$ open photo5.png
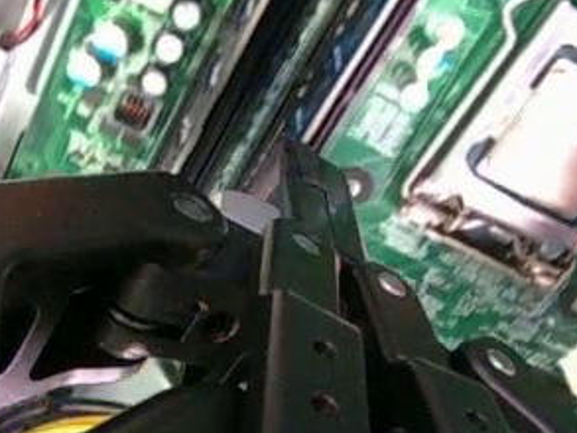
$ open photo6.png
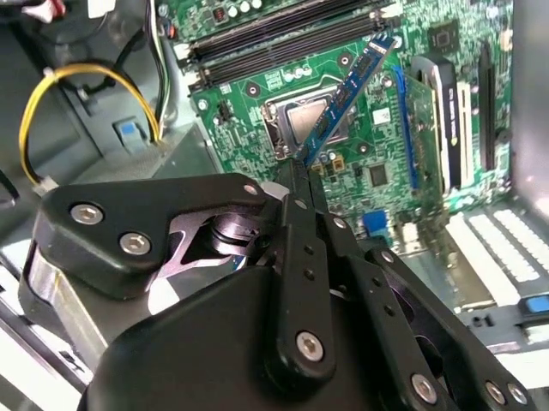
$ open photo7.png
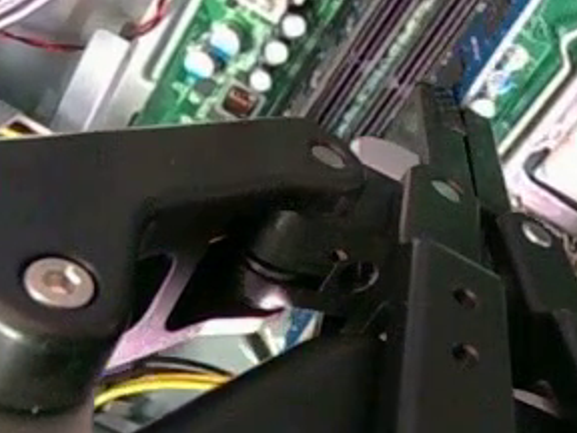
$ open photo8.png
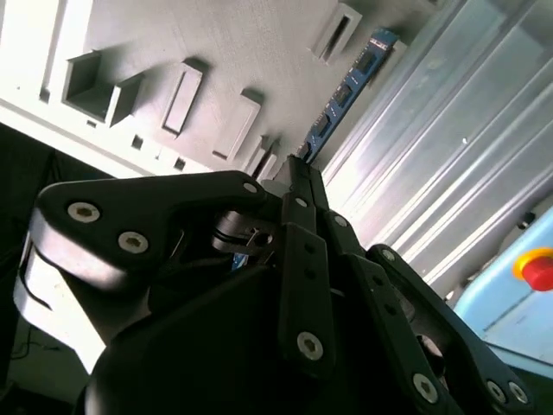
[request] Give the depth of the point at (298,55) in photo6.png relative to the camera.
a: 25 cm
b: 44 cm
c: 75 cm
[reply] a
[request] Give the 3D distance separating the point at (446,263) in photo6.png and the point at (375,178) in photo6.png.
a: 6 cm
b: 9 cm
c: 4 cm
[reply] b
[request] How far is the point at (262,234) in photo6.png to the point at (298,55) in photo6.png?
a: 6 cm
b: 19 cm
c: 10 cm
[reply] b
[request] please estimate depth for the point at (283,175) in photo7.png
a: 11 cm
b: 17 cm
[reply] a
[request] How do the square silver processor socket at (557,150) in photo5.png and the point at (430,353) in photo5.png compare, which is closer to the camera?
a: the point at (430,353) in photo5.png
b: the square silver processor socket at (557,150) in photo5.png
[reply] a
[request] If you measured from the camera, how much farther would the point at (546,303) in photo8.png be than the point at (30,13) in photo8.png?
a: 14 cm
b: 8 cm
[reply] b
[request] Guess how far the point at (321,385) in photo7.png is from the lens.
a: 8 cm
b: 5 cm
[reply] a
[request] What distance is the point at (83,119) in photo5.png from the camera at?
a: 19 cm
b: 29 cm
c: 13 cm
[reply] a
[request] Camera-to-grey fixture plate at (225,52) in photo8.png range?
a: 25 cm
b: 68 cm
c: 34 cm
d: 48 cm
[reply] a
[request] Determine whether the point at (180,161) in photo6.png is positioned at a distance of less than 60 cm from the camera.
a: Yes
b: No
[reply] a
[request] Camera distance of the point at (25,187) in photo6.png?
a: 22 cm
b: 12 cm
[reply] a
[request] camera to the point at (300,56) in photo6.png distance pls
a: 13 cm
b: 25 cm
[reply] b
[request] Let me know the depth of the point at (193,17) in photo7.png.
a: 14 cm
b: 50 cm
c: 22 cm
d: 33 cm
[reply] c
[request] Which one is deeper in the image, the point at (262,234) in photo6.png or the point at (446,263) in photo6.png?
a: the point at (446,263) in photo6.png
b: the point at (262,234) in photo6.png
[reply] a
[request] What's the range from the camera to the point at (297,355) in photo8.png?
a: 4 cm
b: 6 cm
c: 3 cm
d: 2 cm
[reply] b
